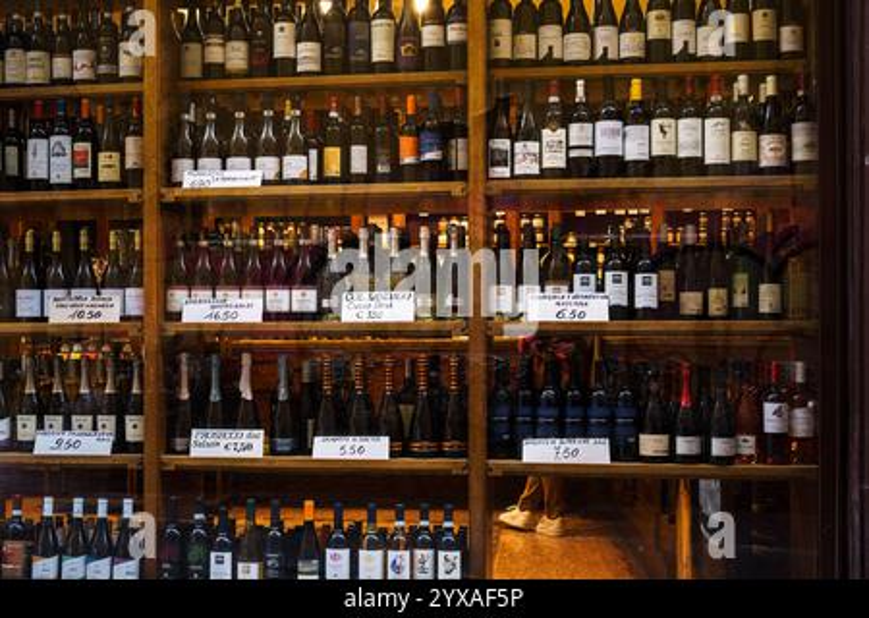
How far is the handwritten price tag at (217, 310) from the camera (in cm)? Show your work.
Edge pixels: (181, 310), (263, 310)
Real size ≈ 25.0 cm
Apparent size = 263 − 181 = 82 px
Focal length ≈ 900 px
Depth = focal length × real size ÷ apparent size = 900 × 25.0 ÷ 82 = 274.4 cm
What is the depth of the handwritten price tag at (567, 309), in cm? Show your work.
Edge pixels: (526, 307), (609, 307)
Real size ≈ 24.3 cm
Apparent size = 609 − 526 = 83 px
Depth = focal length × real size ÷ apparent size = 900 × 24.3 ÷ 83 = 263.5 cm
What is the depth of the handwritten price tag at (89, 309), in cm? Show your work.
Edge pixels: (48, 310), (121, 309)
Real size ≈ 22.8 cm
Apparent size = √((121 − 48)² + (310 − 309)²) = 73 px
Depth = focal length × real size ÷ apparent size = 900 × 22.8 ÷ 73 = 281.1 cm
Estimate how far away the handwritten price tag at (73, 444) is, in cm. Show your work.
Edge pixels: (34, 443), (113, 443)
Real size ≈ 24.6 cm
Apparent size = 113 − 34 = 79 px
Depth = focal length × real size ÷ apparent size = 900 × 24.6 ÷ 79 = 280.3 cm
